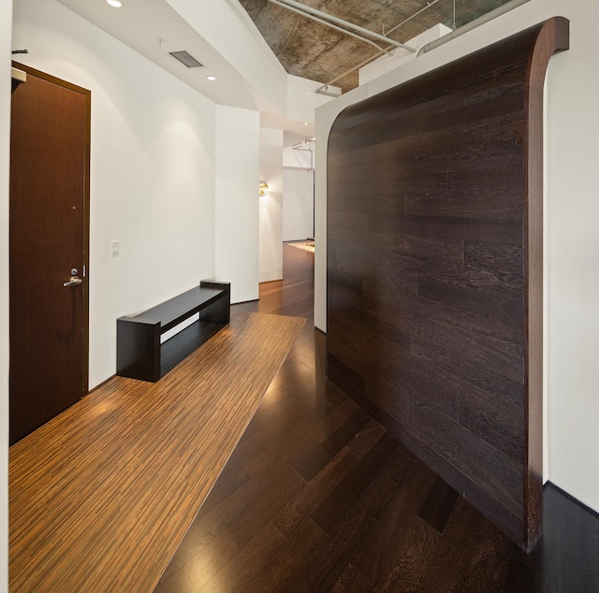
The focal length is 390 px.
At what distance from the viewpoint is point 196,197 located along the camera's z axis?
5.16 metres

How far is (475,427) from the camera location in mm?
1875

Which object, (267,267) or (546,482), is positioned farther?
(267,267)

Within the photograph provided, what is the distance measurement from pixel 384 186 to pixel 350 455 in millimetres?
1679

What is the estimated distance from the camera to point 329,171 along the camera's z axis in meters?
3.16

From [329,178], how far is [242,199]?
322cm

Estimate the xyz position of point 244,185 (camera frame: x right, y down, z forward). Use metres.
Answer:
(-0.86, -1.75, 6.12)

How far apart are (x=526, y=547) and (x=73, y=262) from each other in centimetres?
323

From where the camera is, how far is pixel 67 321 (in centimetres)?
289

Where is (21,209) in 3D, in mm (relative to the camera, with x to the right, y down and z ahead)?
(-1745, -550, 2436)

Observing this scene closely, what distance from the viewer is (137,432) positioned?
2611mm

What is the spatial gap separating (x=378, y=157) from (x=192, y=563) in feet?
7.88

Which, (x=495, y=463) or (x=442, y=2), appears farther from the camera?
(x=442, y=2)

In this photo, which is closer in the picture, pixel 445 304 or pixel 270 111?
pixel 445 304

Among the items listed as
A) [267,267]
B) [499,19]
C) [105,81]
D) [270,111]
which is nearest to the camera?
[499,19]

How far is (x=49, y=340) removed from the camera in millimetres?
2721

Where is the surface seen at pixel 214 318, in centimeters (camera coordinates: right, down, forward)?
(-116, 30, 529)

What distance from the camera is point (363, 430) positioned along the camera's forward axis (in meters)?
2.59

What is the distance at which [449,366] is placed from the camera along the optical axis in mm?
2006

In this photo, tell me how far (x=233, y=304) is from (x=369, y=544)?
491cm

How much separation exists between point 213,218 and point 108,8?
10.2ft

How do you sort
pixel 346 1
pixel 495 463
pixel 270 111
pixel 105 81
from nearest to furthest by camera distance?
pixel 495 463, pixel 105 81, pixel 346 1, pixel 270 111

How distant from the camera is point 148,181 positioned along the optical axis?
13.0ft
